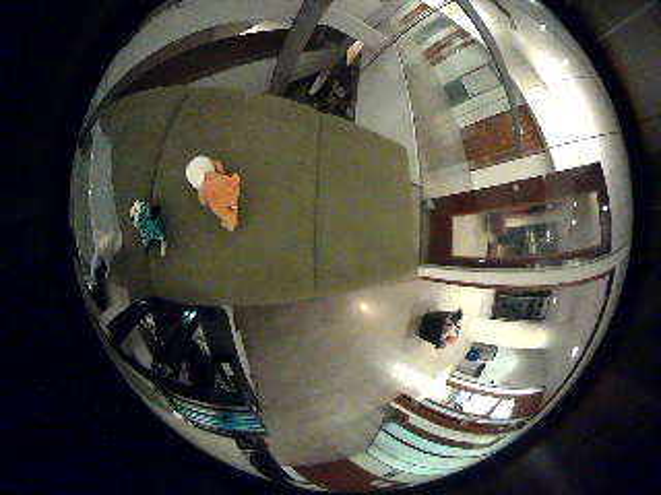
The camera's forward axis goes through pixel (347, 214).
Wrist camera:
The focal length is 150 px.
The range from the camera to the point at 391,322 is 1.3 meters.
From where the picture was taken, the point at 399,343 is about 1.3 meters away.
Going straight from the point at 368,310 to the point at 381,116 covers 3.1 meters.
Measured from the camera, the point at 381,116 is 2.7 meters away.
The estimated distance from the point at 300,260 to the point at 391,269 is 0.4 meters.
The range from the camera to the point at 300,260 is 0.5 meters.
